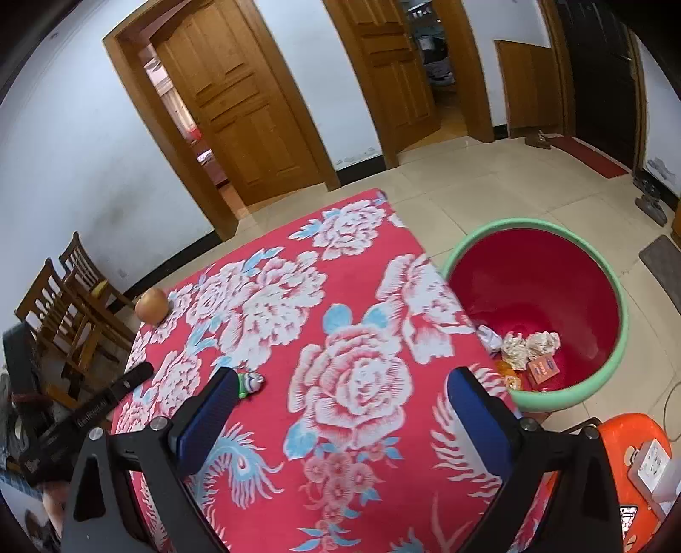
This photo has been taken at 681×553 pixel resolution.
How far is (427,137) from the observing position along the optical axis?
1.943 m

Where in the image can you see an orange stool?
(630,468)

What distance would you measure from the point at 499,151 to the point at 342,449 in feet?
6.829

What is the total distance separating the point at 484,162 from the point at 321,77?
117.9cm

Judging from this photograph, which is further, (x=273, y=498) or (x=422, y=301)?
(x=422, y=301)

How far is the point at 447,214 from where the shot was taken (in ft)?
3.838

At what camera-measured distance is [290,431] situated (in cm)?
20.3

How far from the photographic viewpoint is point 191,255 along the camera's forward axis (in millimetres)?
1861

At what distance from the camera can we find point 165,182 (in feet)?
4.571

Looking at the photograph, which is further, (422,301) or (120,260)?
(120,260)

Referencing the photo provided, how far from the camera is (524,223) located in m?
0.277

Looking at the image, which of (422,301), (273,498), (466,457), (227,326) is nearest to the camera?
(466,457)

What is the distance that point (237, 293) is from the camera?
0.362 metres

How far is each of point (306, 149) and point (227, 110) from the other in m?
0.711

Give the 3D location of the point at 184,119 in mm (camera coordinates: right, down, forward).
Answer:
(-2275, -2548, 2605)

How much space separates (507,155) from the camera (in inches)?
54.44

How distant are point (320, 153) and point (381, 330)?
64.58 inches

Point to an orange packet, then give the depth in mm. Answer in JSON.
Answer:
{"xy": [543, 369], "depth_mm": 326}

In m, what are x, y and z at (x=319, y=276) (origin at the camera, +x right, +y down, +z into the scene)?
(-0.028, -0.024, 0.322)
